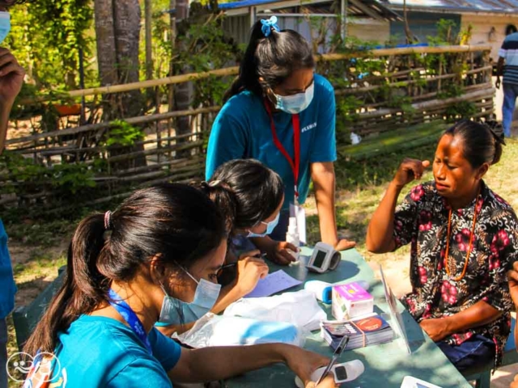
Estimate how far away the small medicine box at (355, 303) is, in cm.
220.5
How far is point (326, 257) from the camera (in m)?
2.66
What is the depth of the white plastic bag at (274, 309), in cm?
218.6
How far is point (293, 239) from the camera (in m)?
2.88
